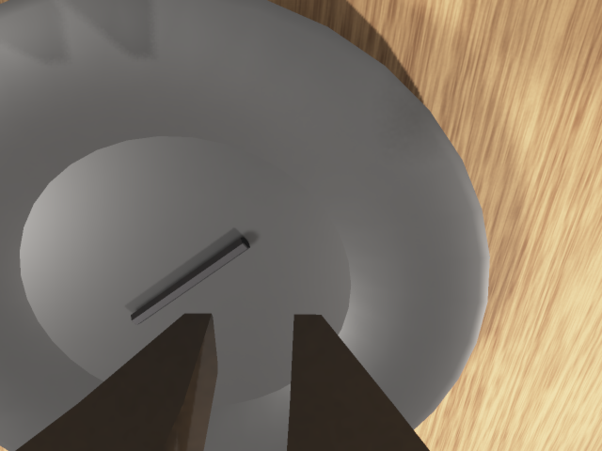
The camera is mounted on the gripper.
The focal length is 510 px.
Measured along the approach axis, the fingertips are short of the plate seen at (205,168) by 62 millimeters.
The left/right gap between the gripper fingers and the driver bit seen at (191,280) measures 27 millimeters to the left.
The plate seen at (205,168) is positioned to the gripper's left.
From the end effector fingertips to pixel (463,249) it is 78 millimeters.
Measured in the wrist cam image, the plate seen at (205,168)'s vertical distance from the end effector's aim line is 11 millimeters up.
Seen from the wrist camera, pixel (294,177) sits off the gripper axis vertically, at 8 millimeters up.
